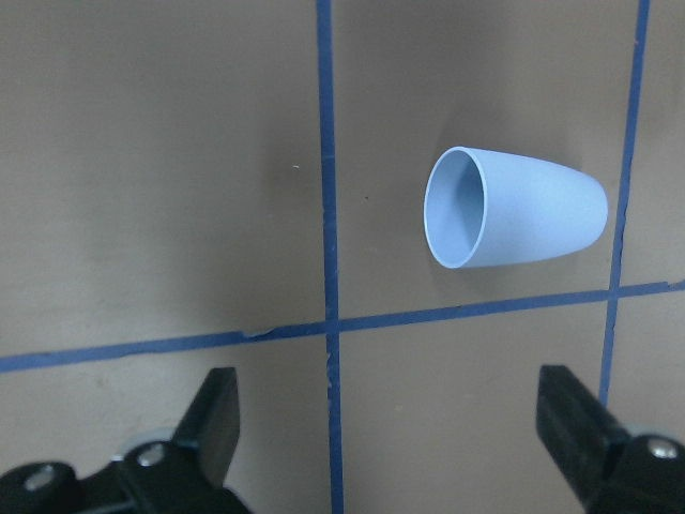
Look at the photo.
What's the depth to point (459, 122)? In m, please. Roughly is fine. The depth is 0.36 meters.
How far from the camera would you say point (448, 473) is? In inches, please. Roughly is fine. About 17 inches.
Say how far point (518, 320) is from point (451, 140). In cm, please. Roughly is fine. Approximately 16 centimeters.
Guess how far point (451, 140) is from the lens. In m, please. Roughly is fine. Estimated at 0.36 meters.
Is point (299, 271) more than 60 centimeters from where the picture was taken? nope
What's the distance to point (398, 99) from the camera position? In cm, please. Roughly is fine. About 34 centimeters from the camera.
